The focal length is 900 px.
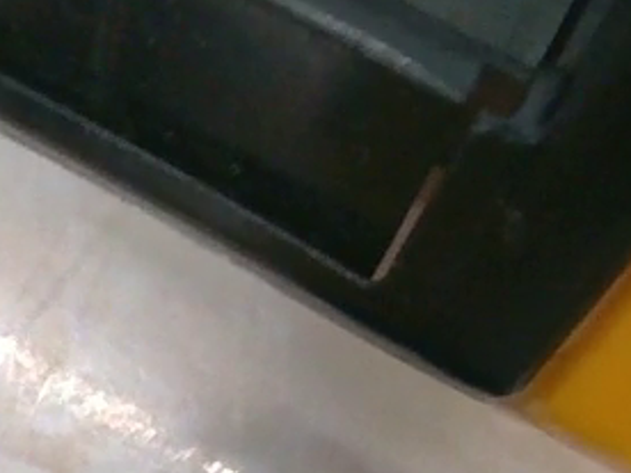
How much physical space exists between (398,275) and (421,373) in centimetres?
3.7

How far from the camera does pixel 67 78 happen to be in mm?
78

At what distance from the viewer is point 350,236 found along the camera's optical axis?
7.5 cm

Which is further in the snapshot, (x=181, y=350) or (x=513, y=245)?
(x=181, y=350)

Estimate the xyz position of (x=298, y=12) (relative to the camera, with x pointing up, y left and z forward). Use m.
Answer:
(0.016, 0.001, 0.068)

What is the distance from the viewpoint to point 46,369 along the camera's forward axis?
0.353 feet

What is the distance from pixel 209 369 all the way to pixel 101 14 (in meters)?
0.048

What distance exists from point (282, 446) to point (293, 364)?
0.39 inches

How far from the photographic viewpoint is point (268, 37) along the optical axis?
70mm

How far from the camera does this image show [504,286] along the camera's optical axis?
0.070 metres

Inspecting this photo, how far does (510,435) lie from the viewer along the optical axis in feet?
0.349

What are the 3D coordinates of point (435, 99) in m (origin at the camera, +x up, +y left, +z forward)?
(0.010, -0.008, 0.067)

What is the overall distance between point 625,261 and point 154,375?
61 millimetres

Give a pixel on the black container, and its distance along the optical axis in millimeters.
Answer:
(209, 62), 73 millimeters

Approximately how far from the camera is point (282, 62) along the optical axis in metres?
0.070

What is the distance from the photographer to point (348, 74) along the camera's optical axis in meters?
0.069

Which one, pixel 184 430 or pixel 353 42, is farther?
pixel 184 430
